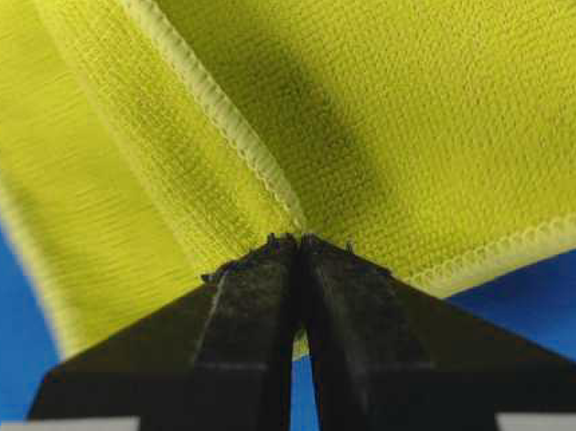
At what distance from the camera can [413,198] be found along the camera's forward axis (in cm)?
18.6

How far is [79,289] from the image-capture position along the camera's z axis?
0.198 m

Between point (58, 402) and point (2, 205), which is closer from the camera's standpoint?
point (58, 402)

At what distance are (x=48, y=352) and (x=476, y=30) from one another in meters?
0.127

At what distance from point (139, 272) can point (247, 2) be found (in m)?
0.065

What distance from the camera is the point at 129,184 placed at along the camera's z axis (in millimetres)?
196

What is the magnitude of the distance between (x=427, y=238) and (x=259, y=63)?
0.053m

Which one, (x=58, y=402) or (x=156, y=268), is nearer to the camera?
(x=58, y=402)

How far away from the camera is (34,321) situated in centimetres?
21.5

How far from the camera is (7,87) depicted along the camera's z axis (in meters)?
0.198

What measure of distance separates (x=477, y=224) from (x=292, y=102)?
1.87 inches

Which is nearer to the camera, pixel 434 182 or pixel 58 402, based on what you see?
pixel 58 402

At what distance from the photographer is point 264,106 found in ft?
0.623

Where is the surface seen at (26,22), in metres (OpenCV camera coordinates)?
(-0.059, -0.044, 0.197)

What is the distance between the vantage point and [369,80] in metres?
0.188

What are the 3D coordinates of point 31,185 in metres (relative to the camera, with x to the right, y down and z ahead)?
(-0.059, -0.007, 0.199)

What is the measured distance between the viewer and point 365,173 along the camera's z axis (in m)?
0.188

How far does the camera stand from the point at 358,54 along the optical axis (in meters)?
0.188

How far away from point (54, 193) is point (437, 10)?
9.4 cm

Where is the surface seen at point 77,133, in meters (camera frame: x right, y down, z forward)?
(-0.048, -0.019, 0.197)
